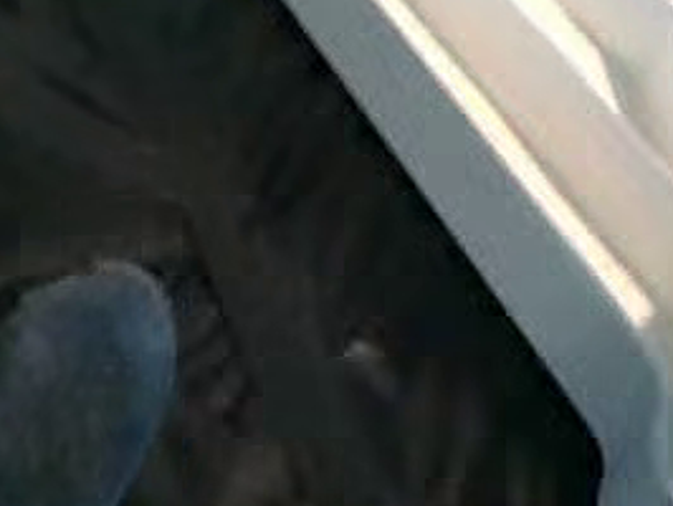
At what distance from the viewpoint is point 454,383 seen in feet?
0.69

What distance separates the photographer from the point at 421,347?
214 millimetres

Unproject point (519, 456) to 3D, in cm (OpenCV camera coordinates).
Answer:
(3.7, 4.1, 20.3)

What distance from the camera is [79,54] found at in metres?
0.25

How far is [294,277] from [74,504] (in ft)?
0.46

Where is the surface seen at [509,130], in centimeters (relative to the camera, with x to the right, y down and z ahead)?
(3.8, -2.6, 22.0)

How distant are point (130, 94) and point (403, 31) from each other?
67mm

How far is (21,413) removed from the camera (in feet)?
0.23

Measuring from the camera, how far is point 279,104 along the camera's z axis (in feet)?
0.83

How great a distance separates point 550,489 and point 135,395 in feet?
0.41

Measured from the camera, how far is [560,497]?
0.655 feet

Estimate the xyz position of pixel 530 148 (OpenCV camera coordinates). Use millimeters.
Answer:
(41, -22, 216)

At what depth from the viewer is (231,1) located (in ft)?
0.91

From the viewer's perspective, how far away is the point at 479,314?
222mm

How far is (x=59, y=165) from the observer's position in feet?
0.74

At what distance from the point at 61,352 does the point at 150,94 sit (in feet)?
0.58
